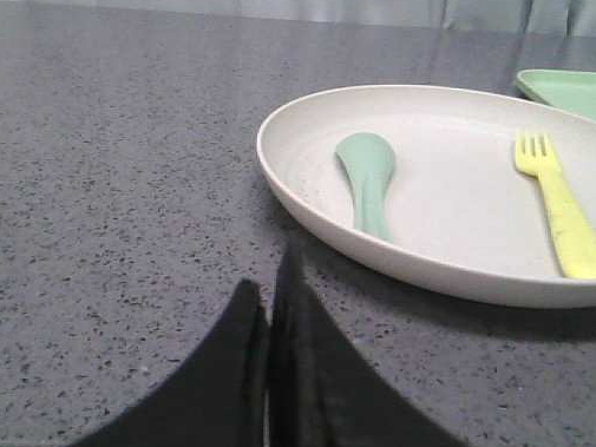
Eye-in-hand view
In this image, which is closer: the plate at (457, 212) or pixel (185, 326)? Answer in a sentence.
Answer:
Of the plate at (457, 212) and pixel (185, 326), the one in front from the camera's view is pixel (185, 326).
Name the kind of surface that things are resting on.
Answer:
A grey speckled tabletop
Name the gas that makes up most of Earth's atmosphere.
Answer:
Nitrogen
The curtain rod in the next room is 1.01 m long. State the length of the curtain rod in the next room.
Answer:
1.01 m
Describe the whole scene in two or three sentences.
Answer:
A round white plate rests on a dark grey speckled surface, with a pale green spoon and a yellow fork on it. Part of a green object is visible behind it at the right edge. A dark, pointed gripper part reaches up from the bottom of the picture.
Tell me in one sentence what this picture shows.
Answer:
The picture shows a white plate holding a pale green spoon and a yellow fork, with a dark gripper part in the foreground.
